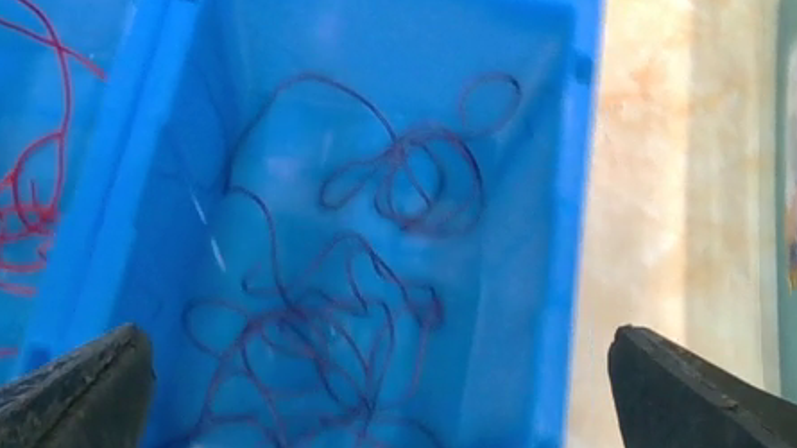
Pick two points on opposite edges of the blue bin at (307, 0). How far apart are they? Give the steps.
Physical size ≈ 14.9 cm
Edge pixels: (95, 243), (571, 318)
Size in the image = √((571 - 95)² + (318 - 243)²) = 482 px
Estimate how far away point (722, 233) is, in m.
0.385
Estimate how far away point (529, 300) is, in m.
0.264
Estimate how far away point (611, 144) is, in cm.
39.3
